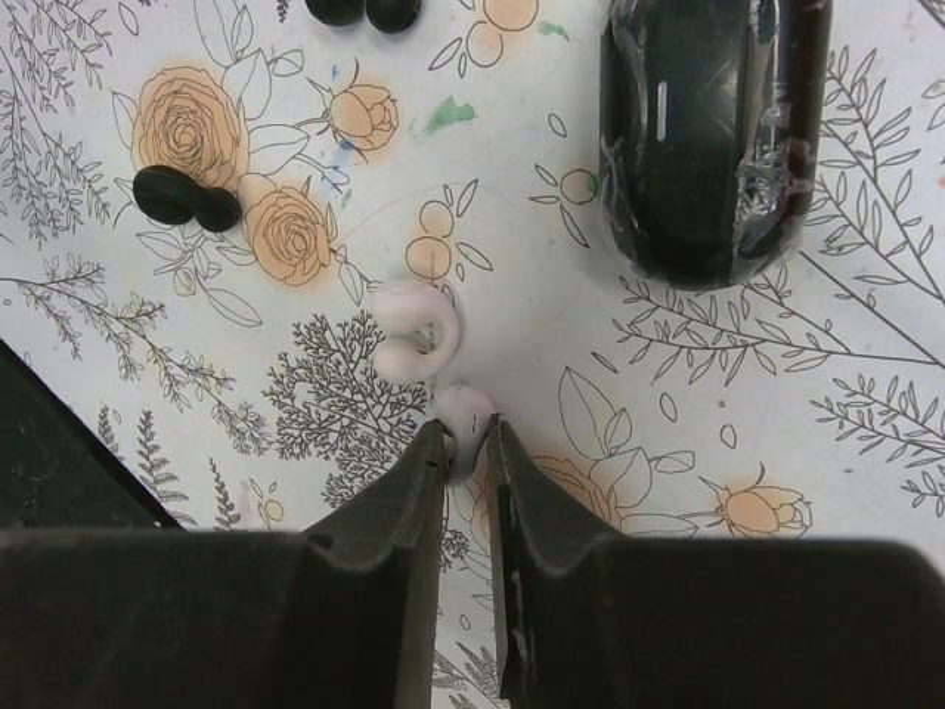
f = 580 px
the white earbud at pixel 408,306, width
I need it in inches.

Approx. 0.8 in.

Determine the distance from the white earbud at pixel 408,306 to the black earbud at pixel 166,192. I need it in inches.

Approx. 2.8 in.

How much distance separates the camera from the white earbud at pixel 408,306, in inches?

Approx. 5.6 in.

